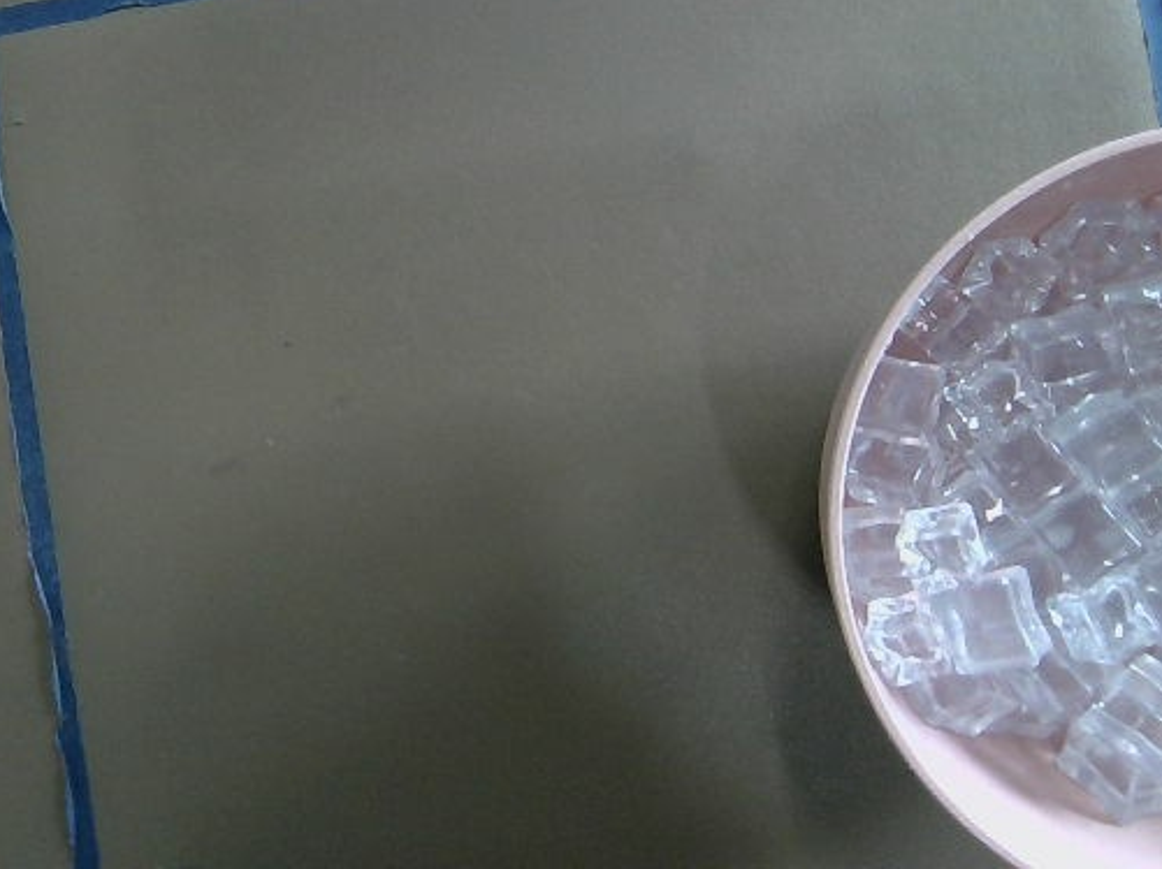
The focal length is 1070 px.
Operator: vertically in the picture, does the pinkish bowl at [1000, 786] go down or up to reach the ice at [984, 612]?
Robot: up
Operator: Considering the gripper fingers open to 0.6 inches, is the ice at [984, 612] too wide to fit between them? Reply YES or NO.
Robot: YES
Operator: left or right: which way should the ice at [984, 612] move to be centred horizontally in the shot?
Robot: left
Operator: Assuming the camera doesn't move, which way should the pinkish bowl at [1000, 786] be pushed sideways so it sits in the horizontal centre of the image?
Robot: left
